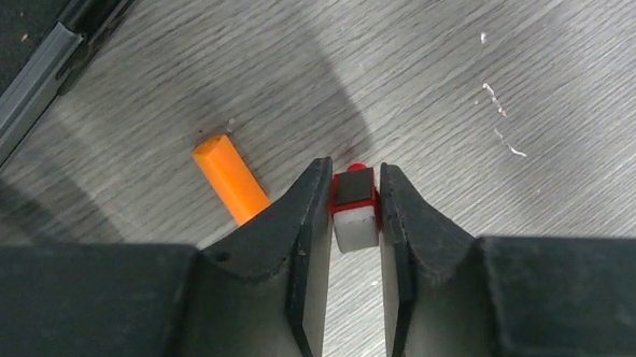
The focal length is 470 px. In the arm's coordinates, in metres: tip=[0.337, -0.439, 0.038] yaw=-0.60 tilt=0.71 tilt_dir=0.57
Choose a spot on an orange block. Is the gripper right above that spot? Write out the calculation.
Orange block: at (217, 157)
Spot straight below the gripper: (353, 170)
Gap right in the image ≈ -0.041 m
Gap up in the image ≈ 0.006 m
Image right, in the arm's axes = (cos(yaw), sin(yaw)) = (cos(-0.60), sin(-0.60)) = (0.825, -0.565)
Image up, in the arm's axes = (-sin(yaw), cos(yaw)) = (0.565, 0.825)
Move = gap right × image right + gap up × image up = -0.041 × (0.825, -0.565) + 0.006 × (0.565, 0.825) = (-0.030, 0.028) m
New position = tip + move = (0.337, -0.439) + (-0.030, 0.028) = (0.307, -0.411) m
Distance to move = √((-0.030)² + 0.028²) = 0.041 m
Lined up (within 0.02 m)? 0.041 ≥ 0.02, so no
